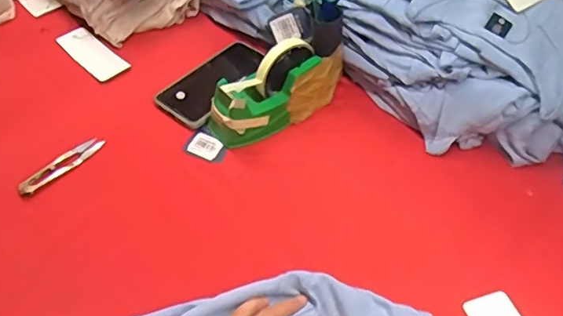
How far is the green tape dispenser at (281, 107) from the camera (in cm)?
65.2
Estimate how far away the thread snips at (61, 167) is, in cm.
59.0
